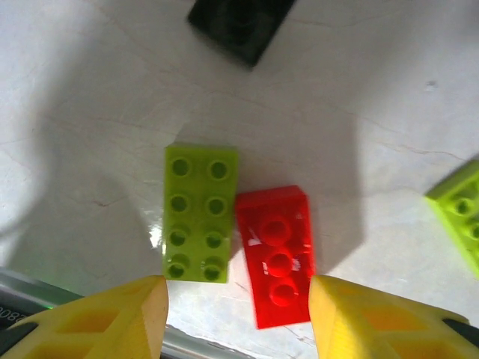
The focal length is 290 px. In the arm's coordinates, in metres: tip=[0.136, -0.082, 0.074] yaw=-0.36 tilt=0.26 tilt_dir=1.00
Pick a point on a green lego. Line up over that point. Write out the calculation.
Green lego: at (461, 213)
Where the gripper would land: (231, 238)
Error right in the picture ≈ 0.111 m
Error up in the picture ≈ 0.010 m
Picture right, in the arm's axes = (cos(yaw), sin(yaw)) = (cos(-0.36), sin(-0.36)) = (0.936, -0.352)
Picture up, in the arm's axes = (-sin(yaw), cos(yaw)) = (0.352, 0.936)
Move = error right × picture right + error up × picture up = 0.111 × (0.936, -0.352) + 0.010 × (0.352, 0.936) = (0.107, -0.030) m
Goal = tip + move = (0.136, -0.082) + (0.107, -0.030) = (0.243, -0.112) m
Length of the move = √(0.107² + (-0.030)²) = 0.111 m
Already lined up (within 0.02 m)? 0.111 ≥ 0.02, so no
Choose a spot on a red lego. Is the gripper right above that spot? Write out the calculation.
Red lego: at (276, 253)
Where the gripper would land: (231, 238)
Error right in the picture ≈ 0.021 m
Error up in the picture ≈ -0.007 m
Picture right, in the arm's axes = (cos(yaw), sin(yaw)) = (cos(-0.36), sin(-0.36)) = (0.936, -0.352)
Picture up, in the arm's axes = (-sin(yaw), cos(yaw)) = (0.352, 0.936)
Move = error right × picture right + error up × picture up = 0.021 × (0.936, -0.352) + (-0.007) × (0.352, 0.936) = (0.017, -0.014) m
Goal = tip + move = (0.136, -0.082) + (0.017, -0.014) = (0.153, -0.096) m
Length of the move = √(0.017² + (-0.014)²) = 0.022 m
Lined up (within 0.02 m)? 0.022 ≥ 0.02, so no
